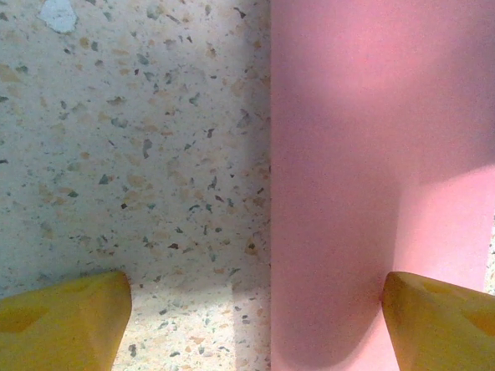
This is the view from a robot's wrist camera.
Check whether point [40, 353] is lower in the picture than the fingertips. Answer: Yes.
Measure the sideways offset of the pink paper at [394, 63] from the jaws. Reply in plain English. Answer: Estimate: 4.1 centimeters to the right.
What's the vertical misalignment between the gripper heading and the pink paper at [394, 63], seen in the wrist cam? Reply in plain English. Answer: Move 5.7 centimeters up.
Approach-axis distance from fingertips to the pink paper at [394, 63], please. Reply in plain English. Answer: About 3.3 centimeters along the axis.
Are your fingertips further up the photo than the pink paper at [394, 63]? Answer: No.
